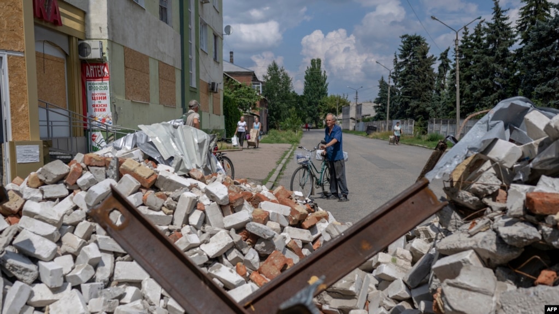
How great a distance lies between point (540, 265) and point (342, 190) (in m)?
6.51

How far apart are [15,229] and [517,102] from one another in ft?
16.7

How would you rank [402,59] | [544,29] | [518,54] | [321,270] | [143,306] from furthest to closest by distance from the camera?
1. [402,59]
2. [518,54]
3. [544,29]
4. [143,306]
5. [321,270]

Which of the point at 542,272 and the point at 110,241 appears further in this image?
the point at 110,241

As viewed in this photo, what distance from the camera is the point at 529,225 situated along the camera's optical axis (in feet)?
9.04

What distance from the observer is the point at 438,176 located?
10.4ft

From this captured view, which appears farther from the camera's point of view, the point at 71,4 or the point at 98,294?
the point at 71,4

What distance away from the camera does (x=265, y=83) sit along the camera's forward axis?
232 ft

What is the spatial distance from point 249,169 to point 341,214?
6.71 meters

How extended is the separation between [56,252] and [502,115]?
4.55 metres

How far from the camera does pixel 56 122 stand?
9.65 metres

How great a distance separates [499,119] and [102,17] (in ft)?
32.8

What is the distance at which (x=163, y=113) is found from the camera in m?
15.1

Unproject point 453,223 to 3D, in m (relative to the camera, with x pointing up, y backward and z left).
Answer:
(-0.58, -3.67, -1.52)

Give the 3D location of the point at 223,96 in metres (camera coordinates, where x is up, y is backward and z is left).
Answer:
(4.00, -28.00, 3.74)

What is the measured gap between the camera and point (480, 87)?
3984 cm

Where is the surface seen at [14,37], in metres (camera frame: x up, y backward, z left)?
(2.02, -7.10, 4.47)

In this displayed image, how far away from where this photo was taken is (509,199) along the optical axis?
3162mm

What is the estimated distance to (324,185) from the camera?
1001cm

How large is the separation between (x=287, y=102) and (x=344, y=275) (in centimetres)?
7006

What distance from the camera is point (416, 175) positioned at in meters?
13.8

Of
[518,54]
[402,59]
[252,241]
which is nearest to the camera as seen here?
[252,241]
